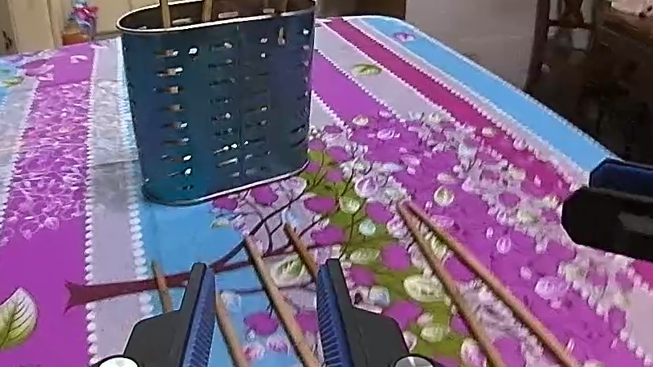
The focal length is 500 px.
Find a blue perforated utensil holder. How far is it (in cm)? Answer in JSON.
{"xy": [218, 93], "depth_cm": 35.1}
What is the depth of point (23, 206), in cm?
38.1
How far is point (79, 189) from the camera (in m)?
0.404
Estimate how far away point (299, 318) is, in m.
0.285
